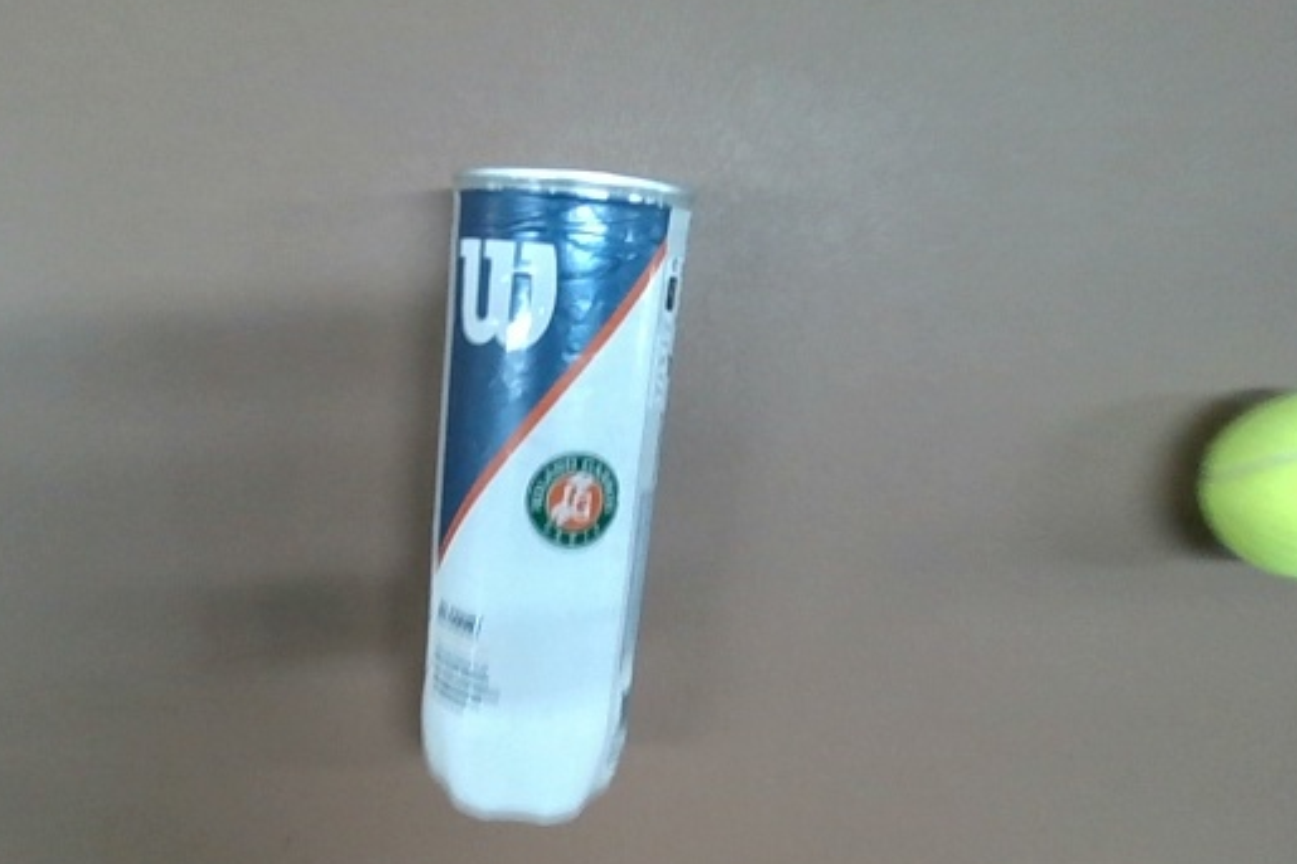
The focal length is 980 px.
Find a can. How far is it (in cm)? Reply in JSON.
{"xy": [565, 258], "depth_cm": 27.5}
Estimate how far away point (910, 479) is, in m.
0.36
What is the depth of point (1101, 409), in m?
0.36
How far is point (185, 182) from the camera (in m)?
0.33
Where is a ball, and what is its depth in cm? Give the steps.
Position in the image: (1270, 462)
Opposite edges: (1266, 404), (1266, 570)
Size in pixels = 570 − 404 = 166 px
True size ≈ 5.9 cm
Depth = focal length × true size ÷ size in pixels = 980 × 5.9 ÷ 166 = 34.8 cm
